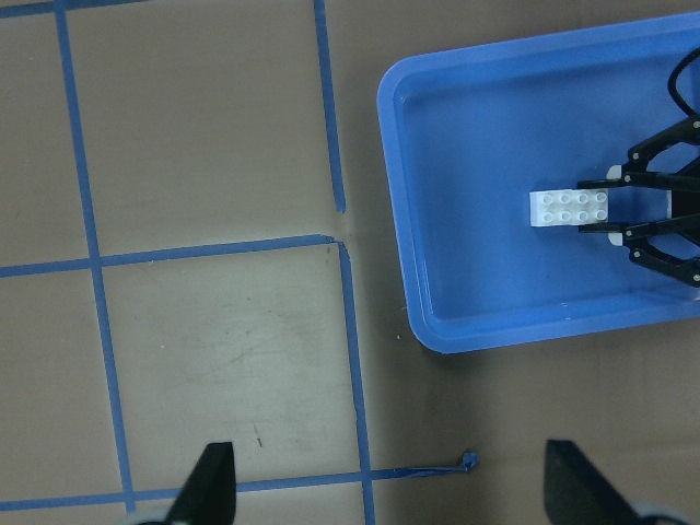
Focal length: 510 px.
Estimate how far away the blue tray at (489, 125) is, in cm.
44.9
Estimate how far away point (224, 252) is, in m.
0.489
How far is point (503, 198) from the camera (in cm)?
48.0
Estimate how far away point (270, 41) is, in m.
0.471
